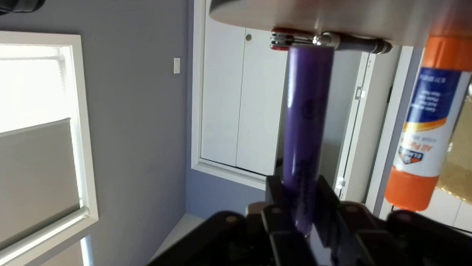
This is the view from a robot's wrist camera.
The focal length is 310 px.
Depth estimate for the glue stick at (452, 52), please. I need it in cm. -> Approximately 16.7 centimetres.
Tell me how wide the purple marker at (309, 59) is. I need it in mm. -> Approximately 16 millimetres.
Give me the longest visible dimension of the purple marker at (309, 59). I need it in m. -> Estimated 0.064 metres.
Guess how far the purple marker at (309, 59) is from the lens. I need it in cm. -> It's 11.7 centimetres away.
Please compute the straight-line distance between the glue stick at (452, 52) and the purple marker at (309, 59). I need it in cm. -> About 10.1 centimetres.
